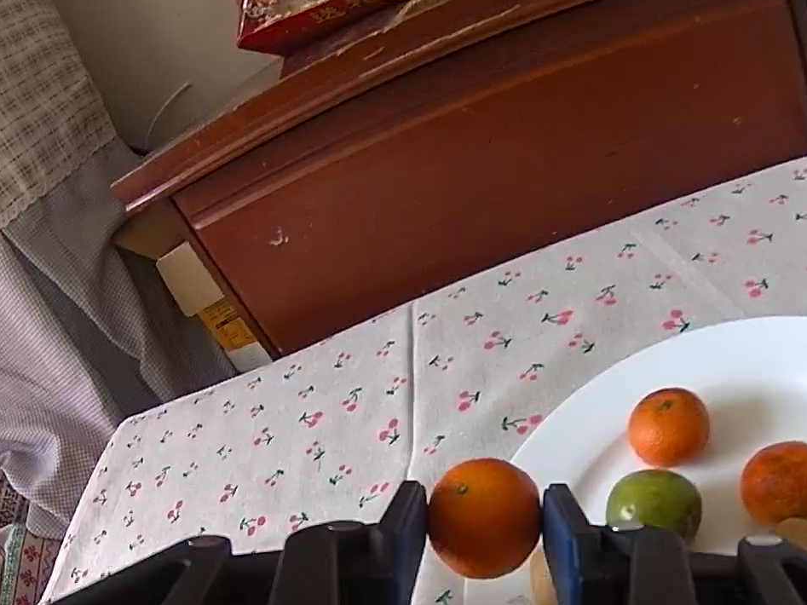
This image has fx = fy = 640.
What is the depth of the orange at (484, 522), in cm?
14.3
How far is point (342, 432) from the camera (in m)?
0.343
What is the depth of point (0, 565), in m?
0.483
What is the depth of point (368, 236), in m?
0.416
